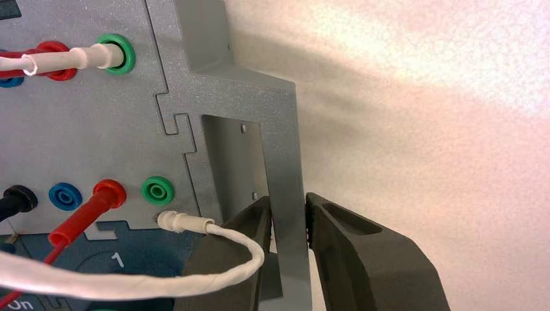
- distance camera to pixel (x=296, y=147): 11.4 cm
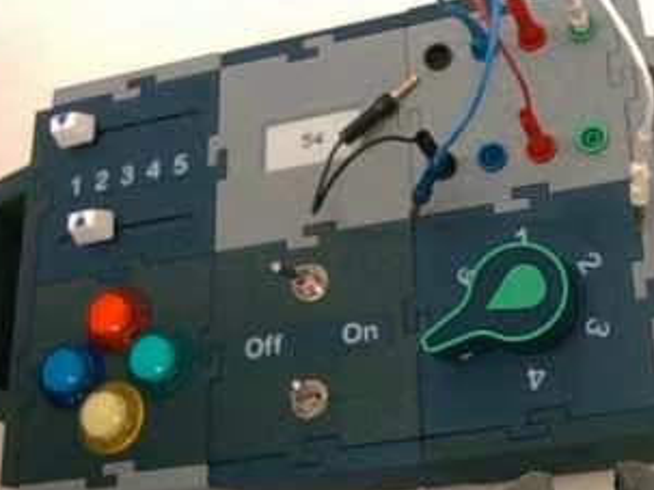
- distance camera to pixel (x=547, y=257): 35.9 cm
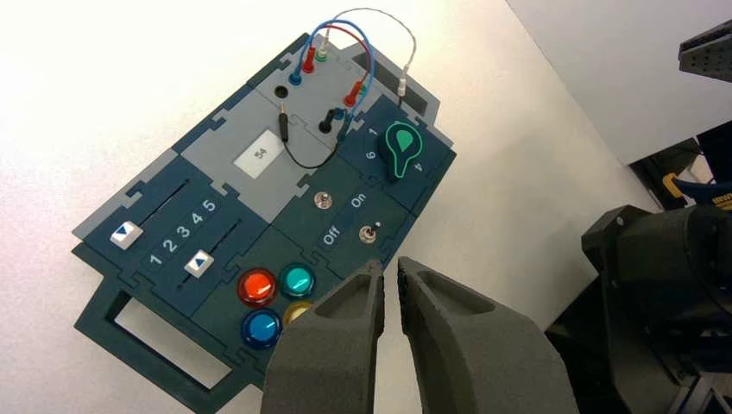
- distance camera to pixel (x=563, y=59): 65.7 cm
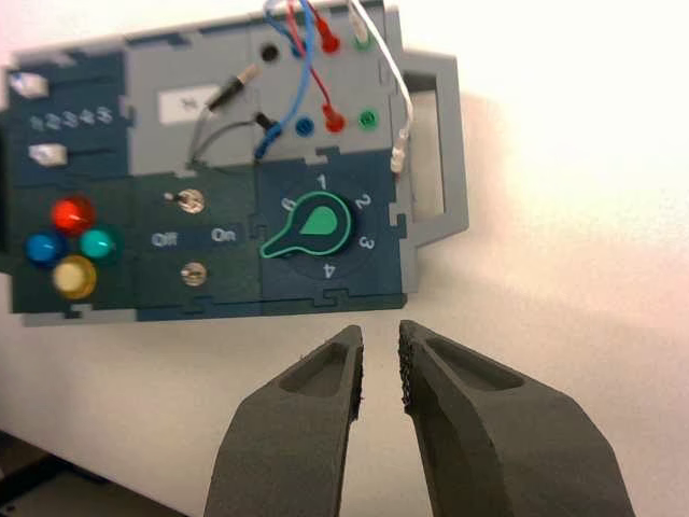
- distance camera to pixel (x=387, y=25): 31.6 cm
